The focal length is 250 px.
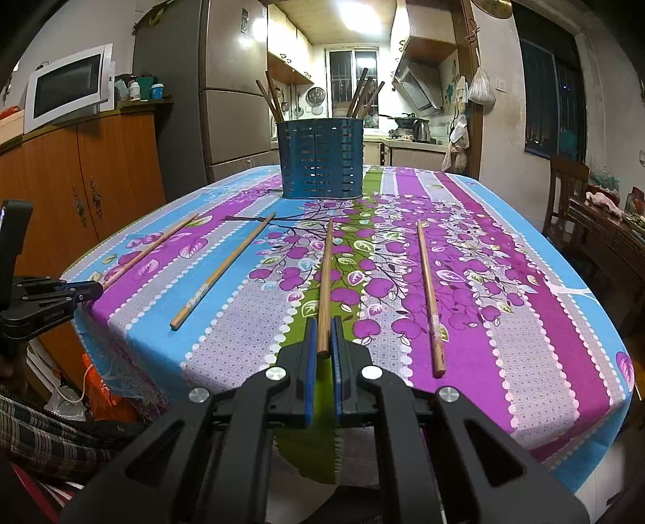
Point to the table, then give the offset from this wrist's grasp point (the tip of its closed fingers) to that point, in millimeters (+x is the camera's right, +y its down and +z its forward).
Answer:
(524,323), offset (157, 8, 15)

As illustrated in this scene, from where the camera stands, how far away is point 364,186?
49.6 cm

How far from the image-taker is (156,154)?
0.82 metres

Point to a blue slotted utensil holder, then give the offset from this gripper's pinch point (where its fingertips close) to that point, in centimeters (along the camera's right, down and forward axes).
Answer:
(321, 157), offset (-0.6, -21.5, 25.0)

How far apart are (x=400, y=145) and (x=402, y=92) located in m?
1.97

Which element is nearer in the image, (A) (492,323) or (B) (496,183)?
(A) (492,323)

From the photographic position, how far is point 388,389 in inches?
2.73

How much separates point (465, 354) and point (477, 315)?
0.141 ft

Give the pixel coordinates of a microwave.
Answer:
(69, 87)

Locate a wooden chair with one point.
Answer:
(564, 190)

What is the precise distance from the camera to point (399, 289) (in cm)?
19.3

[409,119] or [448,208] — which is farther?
[409,119]

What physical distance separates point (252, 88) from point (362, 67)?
2.73 m

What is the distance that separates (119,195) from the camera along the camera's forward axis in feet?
2.23

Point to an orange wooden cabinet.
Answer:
(101,173)

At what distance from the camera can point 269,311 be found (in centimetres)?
17.7

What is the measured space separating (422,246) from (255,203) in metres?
0.30

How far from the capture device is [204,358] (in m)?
0.14

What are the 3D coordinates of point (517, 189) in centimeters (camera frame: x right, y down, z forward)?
(131.2, -52.5, 123.3)

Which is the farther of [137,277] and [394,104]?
[394,104]

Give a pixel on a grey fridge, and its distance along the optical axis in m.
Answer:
(226, 101), 0.869 m

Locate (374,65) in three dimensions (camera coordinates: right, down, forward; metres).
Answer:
(0.724, -2.914, 2.644)

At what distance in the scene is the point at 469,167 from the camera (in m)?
1.29
